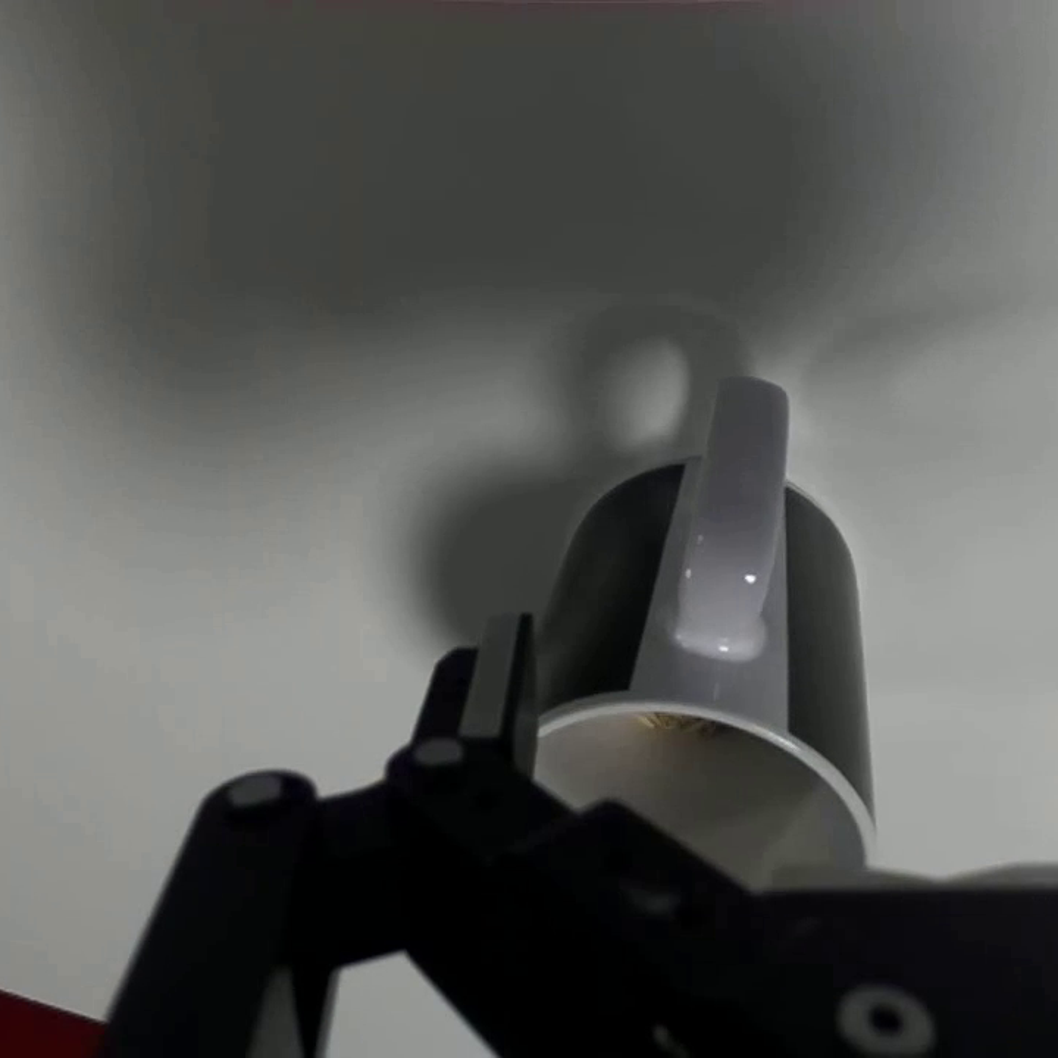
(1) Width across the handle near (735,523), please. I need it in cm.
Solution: 1.7 cm.
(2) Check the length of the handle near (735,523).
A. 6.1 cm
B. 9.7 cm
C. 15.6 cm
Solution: A.
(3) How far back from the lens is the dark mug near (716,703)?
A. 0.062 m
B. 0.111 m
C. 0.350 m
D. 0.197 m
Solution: D.
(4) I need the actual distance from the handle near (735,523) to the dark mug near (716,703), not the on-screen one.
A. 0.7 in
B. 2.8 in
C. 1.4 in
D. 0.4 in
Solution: C.
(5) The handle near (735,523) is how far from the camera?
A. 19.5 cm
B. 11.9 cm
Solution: A.
